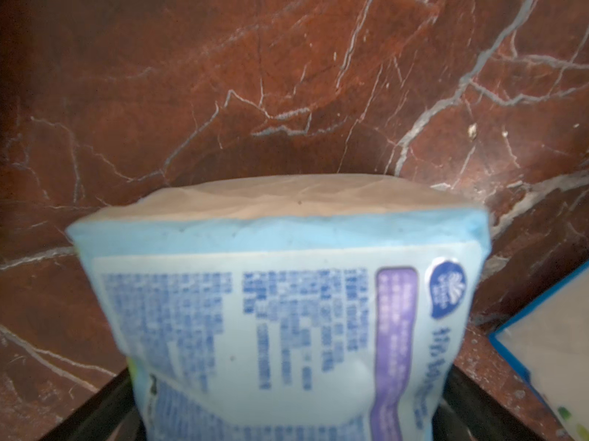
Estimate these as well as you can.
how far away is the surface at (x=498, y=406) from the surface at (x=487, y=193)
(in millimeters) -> 73 mm.
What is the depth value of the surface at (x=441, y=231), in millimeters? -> 51 mm.
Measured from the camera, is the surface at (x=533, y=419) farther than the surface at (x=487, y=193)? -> Yes.
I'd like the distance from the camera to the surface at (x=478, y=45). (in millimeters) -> 90 mm.
